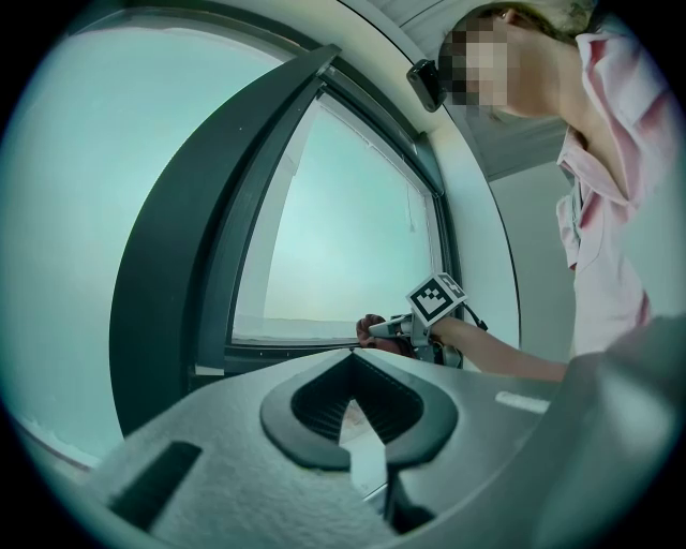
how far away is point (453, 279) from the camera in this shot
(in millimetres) 688
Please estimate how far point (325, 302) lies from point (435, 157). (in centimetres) 119.5
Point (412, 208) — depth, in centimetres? 68.7
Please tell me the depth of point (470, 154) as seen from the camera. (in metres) 0.720
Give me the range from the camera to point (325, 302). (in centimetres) 33.7
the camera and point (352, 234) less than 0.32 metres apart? no
